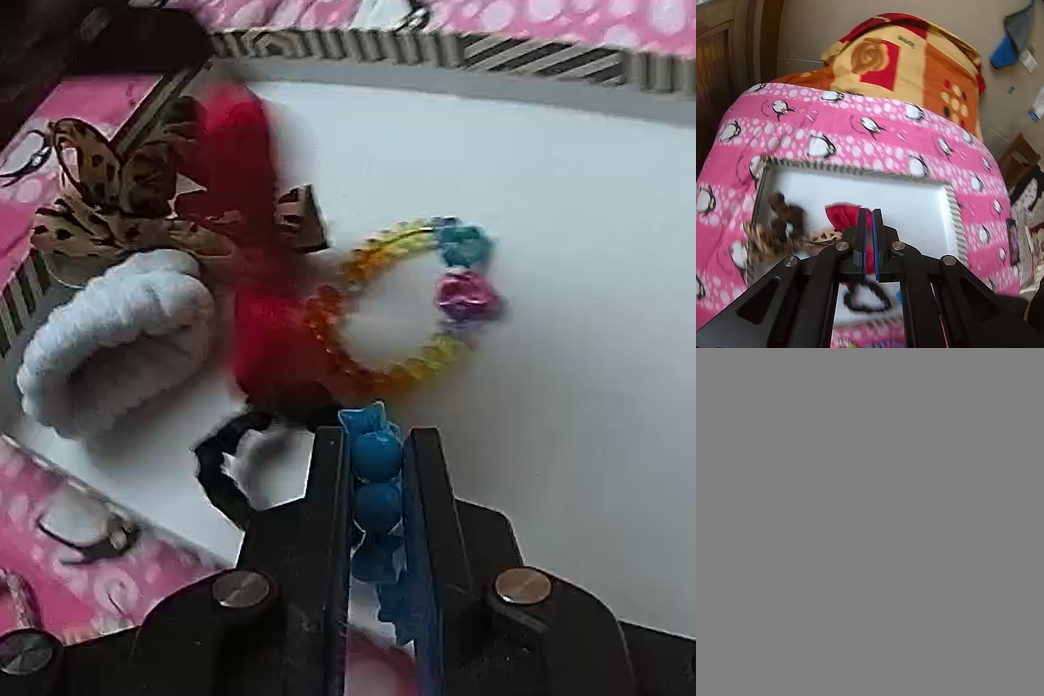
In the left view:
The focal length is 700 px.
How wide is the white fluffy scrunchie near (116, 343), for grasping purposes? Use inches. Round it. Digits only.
2
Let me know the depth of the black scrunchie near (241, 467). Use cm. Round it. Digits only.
24
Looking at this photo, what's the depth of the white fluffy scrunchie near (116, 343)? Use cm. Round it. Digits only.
24
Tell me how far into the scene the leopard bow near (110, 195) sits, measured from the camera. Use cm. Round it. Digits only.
28
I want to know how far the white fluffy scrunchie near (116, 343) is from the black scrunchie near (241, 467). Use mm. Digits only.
64
